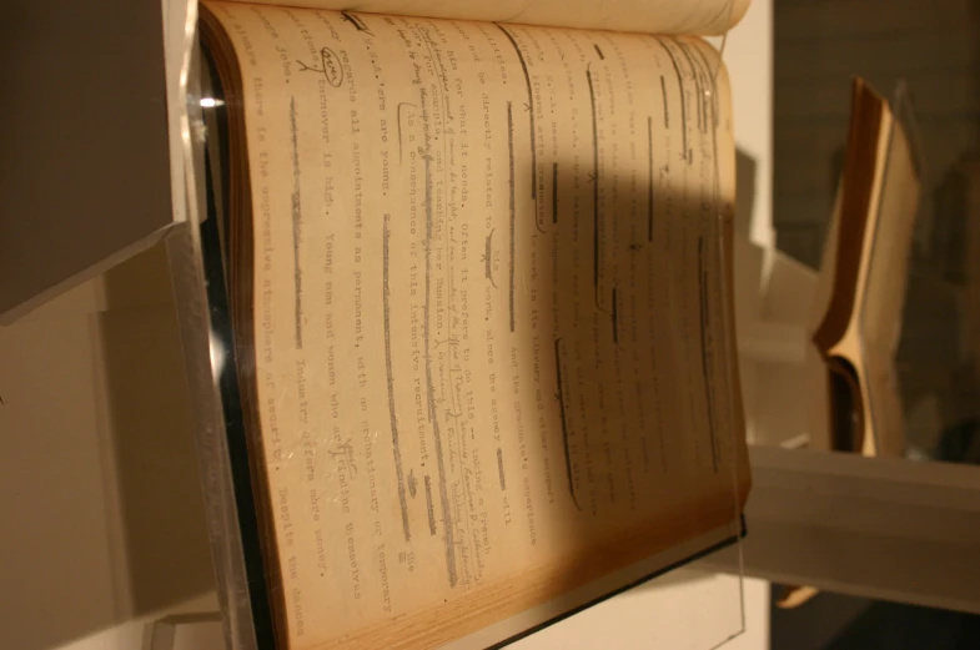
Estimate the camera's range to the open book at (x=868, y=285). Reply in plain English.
1198 millimetres from the camera.

